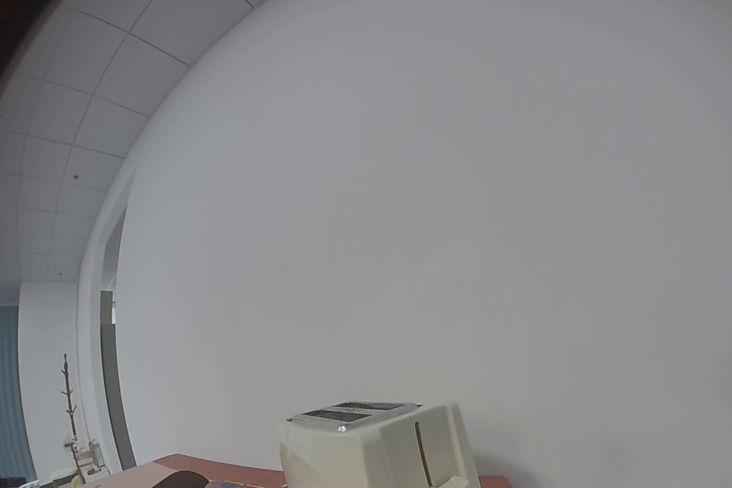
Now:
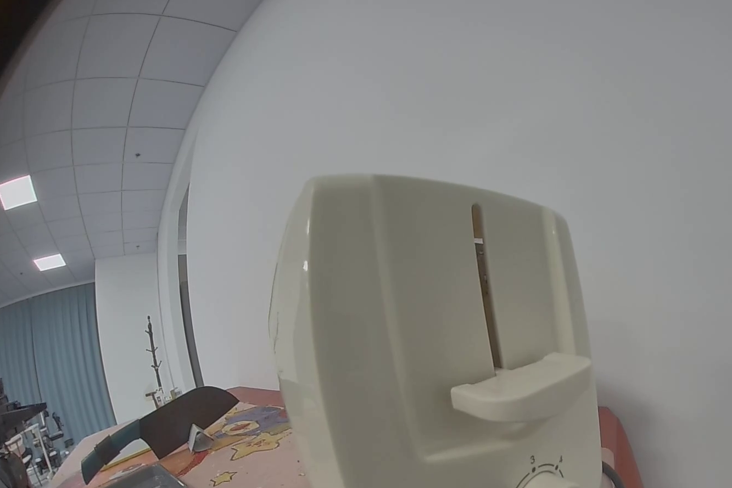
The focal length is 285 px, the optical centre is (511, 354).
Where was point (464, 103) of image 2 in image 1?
[394, 249]
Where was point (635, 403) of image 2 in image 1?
[521, 471]
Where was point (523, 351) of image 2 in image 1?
[440, 476]
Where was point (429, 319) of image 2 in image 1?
[404, 475]
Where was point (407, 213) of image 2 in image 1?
[392, 437]
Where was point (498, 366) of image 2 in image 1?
[431, 485]
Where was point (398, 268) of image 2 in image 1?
[392, 460]
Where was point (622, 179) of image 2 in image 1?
[504, 326]
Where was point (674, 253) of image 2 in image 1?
[538, 376]
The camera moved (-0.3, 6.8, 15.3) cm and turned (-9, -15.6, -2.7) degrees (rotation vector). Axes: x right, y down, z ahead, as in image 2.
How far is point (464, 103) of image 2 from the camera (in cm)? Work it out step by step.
Match in image 1: (394, 249)
Lens distortion: too large to triangulate
Depth ≈ 28.6 cm
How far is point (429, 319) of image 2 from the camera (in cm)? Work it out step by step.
Match in image 1: (404, 475)
Lens distortion: too large to triangulate
Depth ≈ 8.1 cm
